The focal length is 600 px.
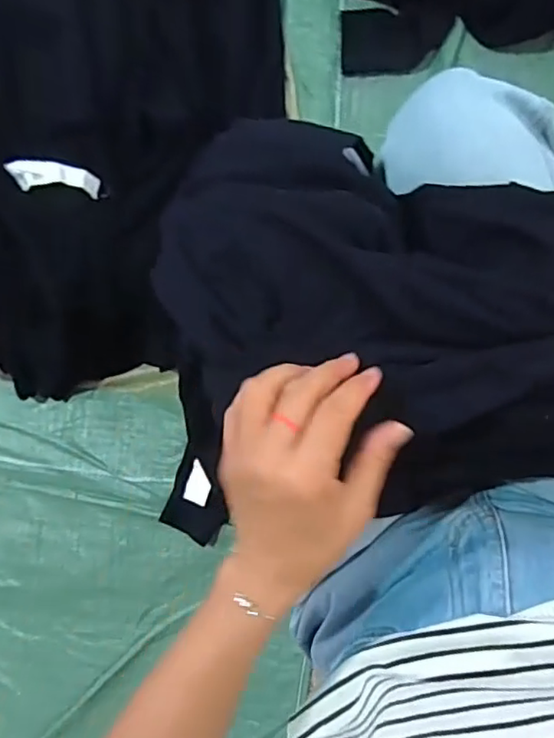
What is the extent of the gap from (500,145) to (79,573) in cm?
81.1

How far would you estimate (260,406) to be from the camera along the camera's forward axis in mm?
351

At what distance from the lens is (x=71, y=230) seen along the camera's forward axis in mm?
749

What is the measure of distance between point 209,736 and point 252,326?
0.26m

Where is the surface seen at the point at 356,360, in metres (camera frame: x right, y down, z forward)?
(0.052, -0.003, 0.378)

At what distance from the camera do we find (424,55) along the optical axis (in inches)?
31.90

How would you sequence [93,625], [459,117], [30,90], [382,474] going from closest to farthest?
[382,474] → [459,117] → [30,90] → [93,625]

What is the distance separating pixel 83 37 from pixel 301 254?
447 mm

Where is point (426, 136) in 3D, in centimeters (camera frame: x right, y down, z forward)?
(10.1, -14.7, 40.5)

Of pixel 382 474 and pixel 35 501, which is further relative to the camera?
pixel 35 501

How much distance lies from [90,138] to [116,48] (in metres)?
0.09

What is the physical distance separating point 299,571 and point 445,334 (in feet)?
0.56

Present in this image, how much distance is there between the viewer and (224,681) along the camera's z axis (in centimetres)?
36.0

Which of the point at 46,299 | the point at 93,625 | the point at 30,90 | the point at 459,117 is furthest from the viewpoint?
the point at 93,625

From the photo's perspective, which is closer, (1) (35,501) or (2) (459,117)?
(2) (459,117)

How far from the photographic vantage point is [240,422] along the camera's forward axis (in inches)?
14.01

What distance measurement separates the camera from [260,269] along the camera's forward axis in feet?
1.26

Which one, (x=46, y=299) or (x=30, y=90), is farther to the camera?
(x=46, y=299)

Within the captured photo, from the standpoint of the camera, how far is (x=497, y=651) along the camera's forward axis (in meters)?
0.32

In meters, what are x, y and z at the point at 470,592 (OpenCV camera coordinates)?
(0.126, 0.145, 0.357)

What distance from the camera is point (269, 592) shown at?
1.124 feet

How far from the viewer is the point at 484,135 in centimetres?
38.8

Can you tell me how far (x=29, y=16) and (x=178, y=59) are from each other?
0.525ft
